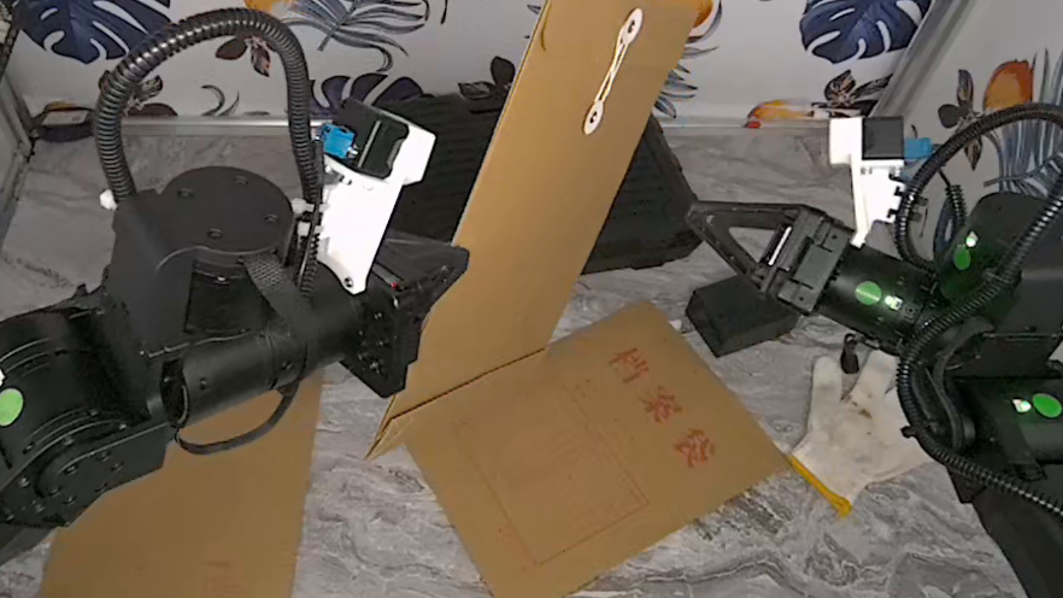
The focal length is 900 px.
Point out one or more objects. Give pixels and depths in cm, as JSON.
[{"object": "brown kraft file bag", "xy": [209, 572], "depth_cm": 86.1}, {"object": "brown file bag stack", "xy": [550, 469], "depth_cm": 93.0}, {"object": "black round tape roll", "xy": [58, 122], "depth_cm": 123.1}]
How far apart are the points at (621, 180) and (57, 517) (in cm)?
49.1
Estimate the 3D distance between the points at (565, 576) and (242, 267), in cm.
62.9
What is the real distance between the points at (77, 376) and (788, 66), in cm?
109.5
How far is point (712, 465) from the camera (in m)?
0.94
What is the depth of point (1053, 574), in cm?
47.3
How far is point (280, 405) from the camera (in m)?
0.51
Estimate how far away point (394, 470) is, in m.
0.93
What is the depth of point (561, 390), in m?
0.99
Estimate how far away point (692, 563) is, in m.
0.87
